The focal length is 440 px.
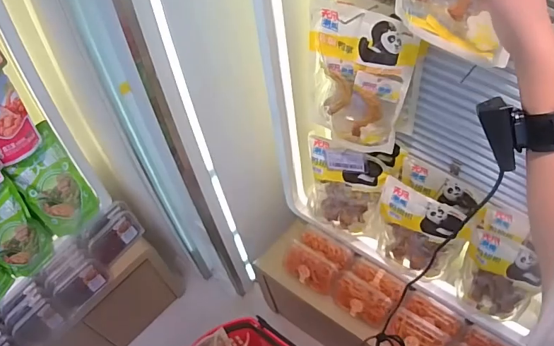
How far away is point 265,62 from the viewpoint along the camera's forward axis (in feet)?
2.972

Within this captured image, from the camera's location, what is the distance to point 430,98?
0.827m

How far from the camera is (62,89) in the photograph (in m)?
1.259

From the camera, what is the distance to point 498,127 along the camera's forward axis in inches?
14.55

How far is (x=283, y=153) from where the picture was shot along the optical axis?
1134 millimetres

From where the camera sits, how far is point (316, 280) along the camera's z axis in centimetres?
118.1

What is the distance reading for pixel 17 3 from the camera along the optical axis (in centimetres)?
94.8

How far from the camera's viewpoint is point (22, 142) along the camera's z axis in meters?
1.103

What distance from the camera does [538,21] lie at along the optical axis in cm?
30.7
